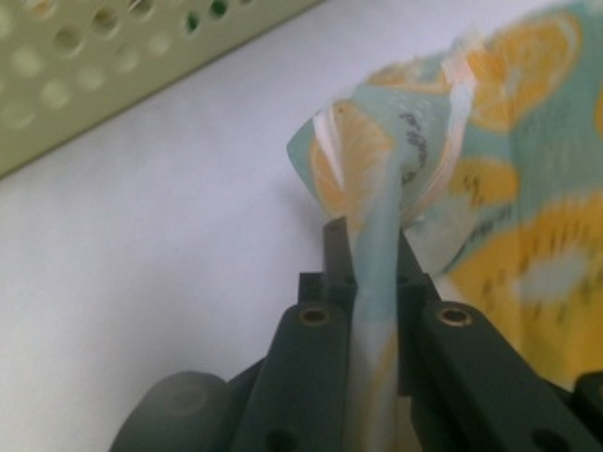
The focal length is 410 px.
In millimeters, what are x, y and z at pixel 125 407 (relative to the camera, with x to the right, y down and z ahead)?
(-50, 51, 118)

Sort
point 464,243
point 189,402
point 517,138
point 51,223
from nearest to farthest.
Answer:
1. point 189,402
2. point 464,243
3. point 517,138
4. point 51,223

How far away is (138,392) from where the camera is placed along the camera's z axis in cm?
12.0

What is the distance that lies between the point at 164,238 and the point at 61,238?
0.132 feet

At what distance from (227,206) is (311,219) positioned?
0.032 m

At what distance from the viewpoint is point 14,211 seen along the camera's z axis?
16.4 cm

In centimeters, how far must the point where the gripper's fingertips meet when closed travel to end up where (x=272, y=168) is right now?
6.0

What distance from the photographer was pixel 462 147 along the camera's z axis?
0.386 feet

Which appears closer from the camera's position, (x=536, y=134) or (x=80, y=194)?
(x=536, y=134)

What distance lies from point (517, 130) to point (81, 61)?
0.159m

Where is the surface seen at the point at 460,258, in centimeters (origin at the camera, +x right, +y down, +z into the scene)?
(4.1, 0.8, 10.4)

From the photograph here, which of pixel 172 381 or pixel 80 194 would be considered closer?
pixel 172 381

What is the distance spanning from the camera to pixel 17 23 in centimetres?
13.7

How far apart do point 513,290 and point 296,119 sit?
0.109 meters

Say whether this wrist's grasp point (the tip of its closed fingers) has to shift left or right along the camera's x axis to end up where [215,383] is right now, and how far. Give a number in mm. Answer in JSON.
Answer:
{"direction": "left", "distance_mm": 27}

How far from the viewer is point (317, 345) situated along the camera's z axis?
0.064 metres

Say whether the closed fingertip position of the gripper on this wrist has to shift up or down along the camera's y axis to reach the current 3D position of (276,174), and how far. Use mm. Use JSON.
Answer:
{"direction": "up", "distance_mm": 26}

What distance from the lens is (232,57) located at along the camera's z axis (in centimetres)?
19.6

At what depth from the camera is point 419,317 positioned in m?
0.071

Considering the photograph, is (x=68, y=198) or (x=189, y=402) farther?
(x=68, y=198)

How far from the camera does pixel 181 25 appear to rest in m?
0.172

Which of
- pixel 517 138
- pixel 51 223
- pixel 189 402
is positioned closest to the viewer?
pixel 189 402

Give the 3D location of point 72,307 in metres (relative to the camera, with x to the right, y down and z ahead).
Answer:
(-0.075, 0.027, 0.139)

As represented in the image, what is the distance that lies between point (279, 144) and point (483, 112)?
2.99 inches

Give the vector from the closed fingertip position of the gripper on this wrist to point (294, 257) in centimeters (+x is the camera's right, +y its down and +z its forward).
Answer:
(-1.6, 0.4, 2.5)

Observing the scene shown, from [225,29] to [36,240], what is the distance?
4.63 inches

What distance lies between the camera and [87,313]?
0.137 meters
